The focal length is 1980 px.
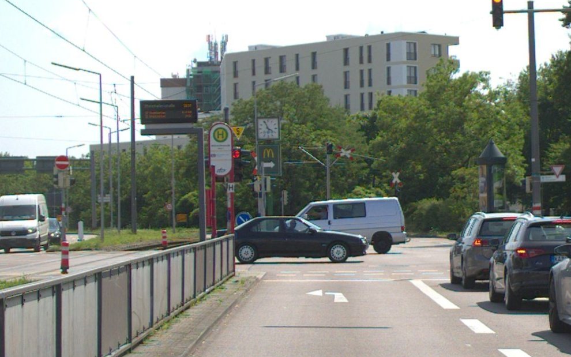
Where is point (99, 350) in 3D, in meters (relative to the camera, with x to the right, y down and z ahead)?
(-1.49, 1.38, 15.91)

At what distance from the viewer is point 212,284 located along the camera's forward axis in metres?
29.9

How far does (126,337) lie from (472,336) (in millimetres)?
6114

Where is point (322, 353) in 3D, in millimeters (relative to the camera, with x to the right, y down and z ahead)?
(373, 1772, 20055)

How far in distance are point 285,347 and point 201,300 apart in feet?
22.9

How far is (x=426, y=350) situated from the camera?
20.5m

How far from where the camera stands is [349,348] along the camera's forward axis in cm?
2093

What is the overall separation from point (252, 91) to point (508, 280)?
16.5 metres

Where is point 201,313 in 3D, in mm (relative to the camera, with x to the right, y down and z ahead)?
(-1076, 1716, 25338)

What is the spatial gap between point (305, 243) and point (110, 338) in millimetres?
40526

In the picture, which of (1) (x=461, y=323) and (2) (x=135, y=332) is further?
(1) (x=461, y=323)

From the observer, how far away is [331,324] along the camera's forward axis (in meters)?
24.6

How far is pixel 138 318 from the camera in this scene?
18.9 meters

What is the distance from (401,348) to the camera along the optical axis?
68.3 feet

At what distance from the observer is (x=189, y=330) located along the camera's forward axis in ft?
71.4

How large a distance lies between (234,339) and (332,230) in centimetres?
3534

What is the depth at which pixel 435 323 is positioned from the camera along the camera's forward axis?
25122mm

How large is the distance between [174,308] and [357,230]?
34.2 meters

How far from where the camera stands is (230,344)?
21.1m
